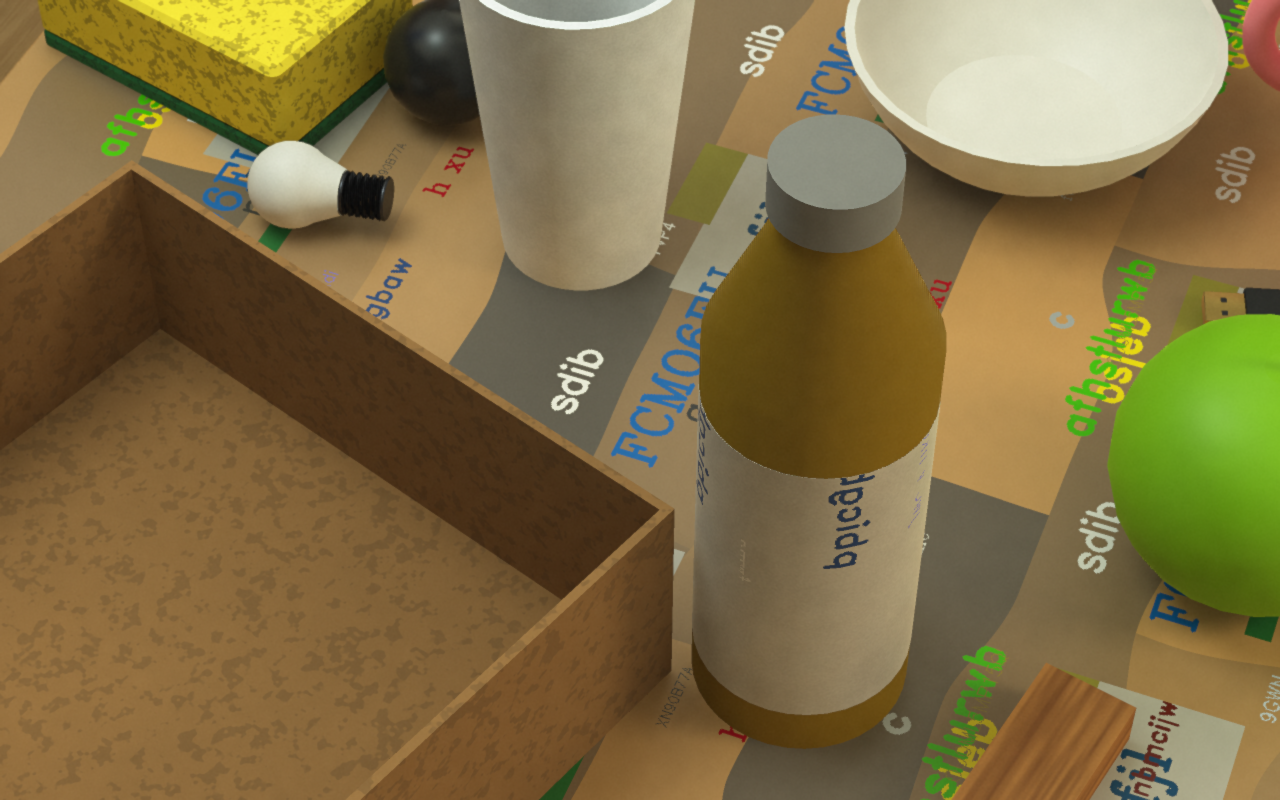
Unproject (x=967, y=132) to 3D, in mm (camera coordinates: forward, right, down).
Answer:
(866, 102, -83)

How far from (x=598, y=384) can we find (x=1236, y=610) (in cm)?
19.3

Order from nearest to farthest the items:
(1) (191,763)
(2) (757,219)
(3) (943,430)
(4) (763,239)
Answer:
(4) (763,239), (1) (191,763), (3) (943,430), (2) (757,219)

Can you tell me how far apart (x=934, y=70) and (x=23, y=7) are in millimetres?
1165

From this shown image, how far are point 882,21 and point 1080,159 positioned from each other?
0.094 meters

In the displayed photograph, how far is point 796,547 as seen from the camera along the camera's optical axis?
65.5 cm

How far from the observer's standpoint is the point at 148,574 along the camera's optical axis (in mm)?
749

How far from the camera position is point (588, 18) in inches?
31.99

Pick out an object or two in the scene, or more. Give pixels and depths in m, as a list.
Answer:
- ball [432, 64]: 0.844 m
- bulb [313, 188]: 0.825 m

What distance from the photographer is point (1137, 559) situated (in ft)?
2.485

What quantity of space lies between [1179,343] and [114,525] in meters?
0.291

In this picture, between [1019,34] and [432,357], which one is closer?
[432,357]

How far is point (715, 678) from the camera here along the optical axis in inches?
28.03

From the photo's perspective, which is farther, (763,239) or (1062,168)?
(1062,168)

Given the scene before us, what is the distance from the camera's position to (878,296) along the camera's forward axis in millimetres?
613

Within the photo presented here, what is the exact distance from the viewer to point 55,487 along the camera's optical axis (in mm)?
769

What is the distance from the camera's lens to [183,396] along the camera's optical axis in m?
0.792

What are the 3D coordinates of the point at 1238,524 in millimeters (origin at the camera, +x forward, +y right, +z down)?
(697, 150, 31)
